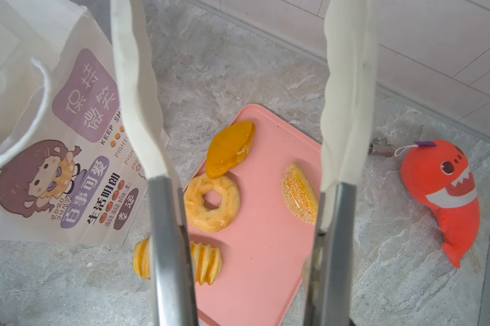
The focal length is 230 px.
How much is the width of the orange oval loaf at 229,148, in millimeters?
Approximately 70 mm.
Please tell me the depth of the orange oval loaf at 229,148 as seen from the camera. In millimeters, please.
The camera is 420 mm from the orange oval loaf at 229,148.
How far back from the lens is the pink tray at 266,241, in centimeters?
Maybe 43.4 cm.
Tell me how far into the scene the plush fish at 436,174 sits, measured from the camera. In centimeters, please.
40.3 cm.
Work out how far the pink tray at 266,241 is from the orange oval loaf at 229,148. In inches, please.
~7.0 in
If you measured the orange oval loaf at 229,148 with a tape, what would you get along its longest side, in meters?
0.111 m, roughly.
